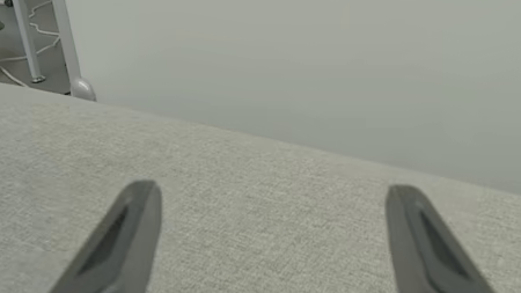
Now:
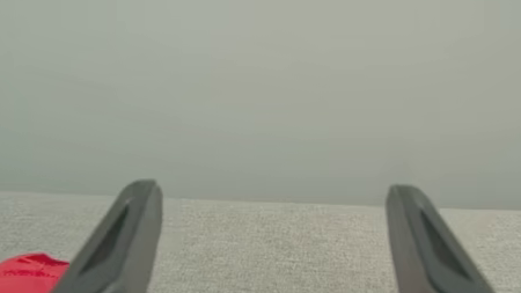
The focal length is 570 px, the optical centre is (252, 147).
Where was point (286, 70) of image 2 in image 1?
out of view
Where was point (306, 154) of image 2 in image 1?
out of view
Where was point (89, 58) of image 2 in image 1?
[384, 3]
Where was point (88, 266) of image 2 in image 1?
on the gripper
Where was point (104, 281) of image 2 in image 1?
on the gripper
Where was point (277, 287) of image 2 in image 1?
out of view
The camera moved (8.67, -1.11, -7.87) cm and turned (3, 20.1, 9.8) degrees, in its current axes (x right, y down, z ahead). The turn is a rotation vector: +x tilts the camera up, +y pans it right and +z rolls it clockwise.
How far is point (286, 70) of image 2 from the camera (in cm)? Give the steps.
In image 1: out of view, so can't triangulate
Depth by eye ≈ 57.1 cm
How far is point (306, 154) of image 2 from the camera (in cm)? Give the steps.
In image 1: out of view, so can't triangulate
Depth by eye ≈ 61.0 cm
